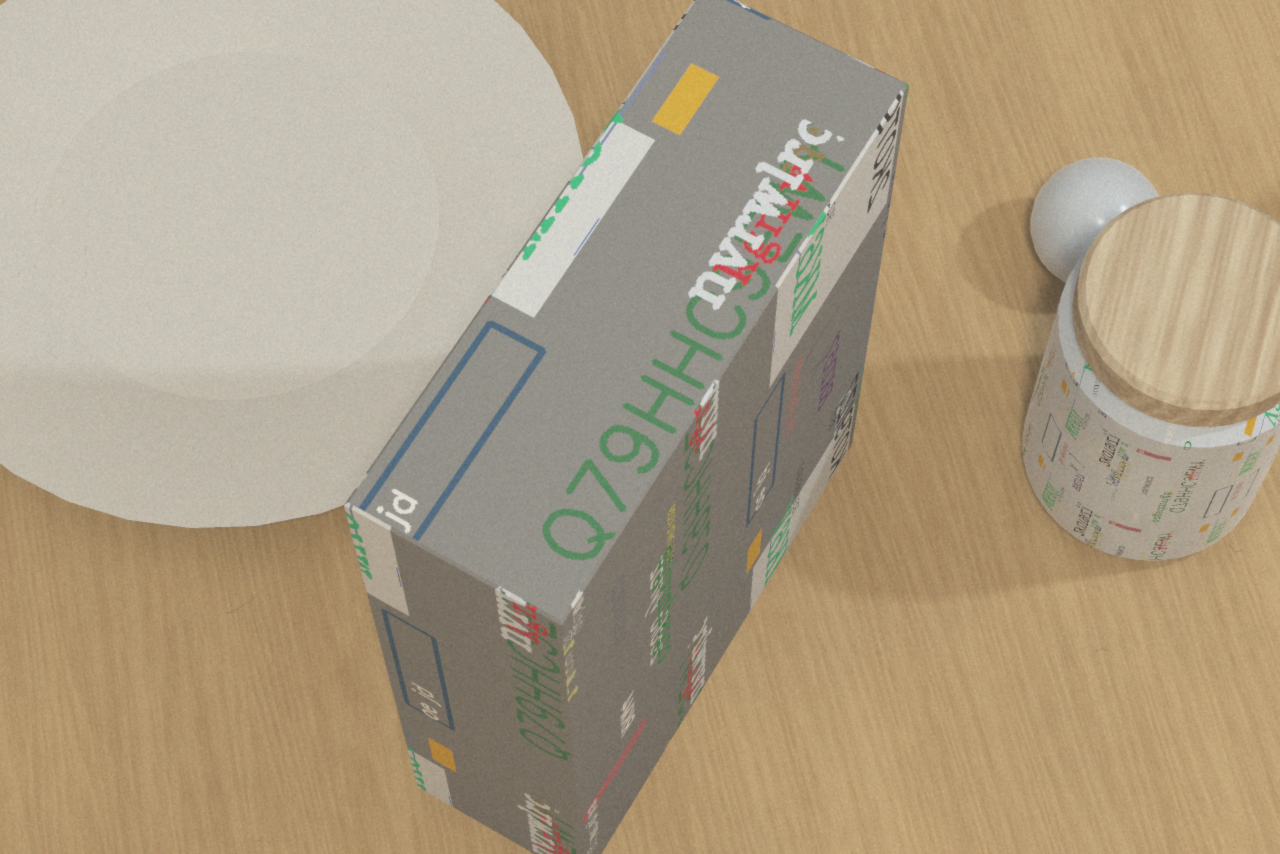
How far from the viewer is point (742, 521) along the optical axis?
2.445ft

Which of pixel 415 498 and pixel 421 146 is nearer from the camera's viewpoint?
pixel 415 498

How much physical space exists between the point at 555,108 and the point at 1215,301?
246 millimetres

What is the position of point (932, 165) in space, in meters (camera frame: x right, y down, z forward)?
(0.098, -0.088, 0.900)

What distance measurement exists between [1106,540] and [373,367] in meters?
0.238

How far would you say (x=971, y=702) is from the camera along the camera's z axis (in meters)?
0.819

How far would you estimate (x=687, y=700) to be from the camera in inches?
31.73

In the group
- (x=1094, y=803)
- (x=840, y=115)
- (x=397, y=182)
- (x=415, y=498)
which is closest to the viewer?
(x=415, y=498)

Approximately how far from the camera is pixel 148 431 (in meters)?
0.848

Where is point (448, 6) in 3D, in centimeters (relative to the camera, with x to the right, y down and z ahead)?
(-6.5, -14.3, 91.2)

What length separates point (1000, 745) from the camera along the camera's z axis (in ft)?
2.668

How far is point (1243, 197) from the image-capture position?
35.21 inches

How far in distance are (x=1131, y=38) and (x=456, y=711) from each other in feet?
1.205

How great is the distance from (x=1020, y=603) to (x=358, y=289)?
0.777 ft

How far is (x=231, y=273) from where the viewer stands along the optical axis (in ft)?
2.885

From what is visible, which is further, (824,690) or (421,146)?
(421,146)

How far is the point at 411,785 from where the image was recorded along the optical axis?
0.809m
